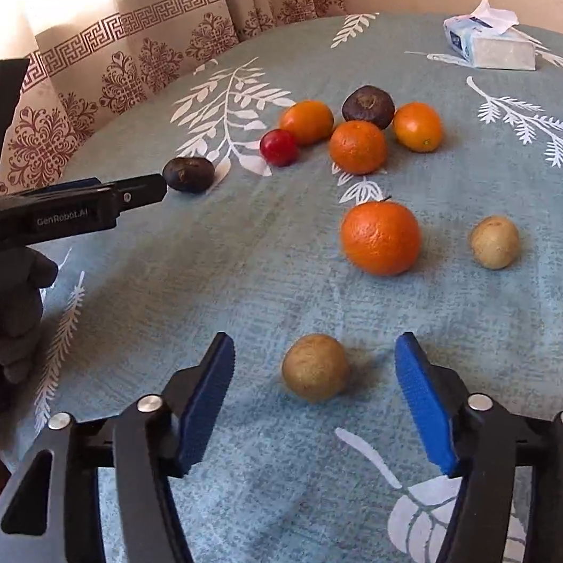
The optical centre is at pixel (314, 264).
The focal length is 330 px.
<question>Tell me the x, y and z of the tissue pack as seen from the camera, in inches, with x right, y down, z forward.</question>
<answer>(8.1, -9.8, 11.6)</answer>
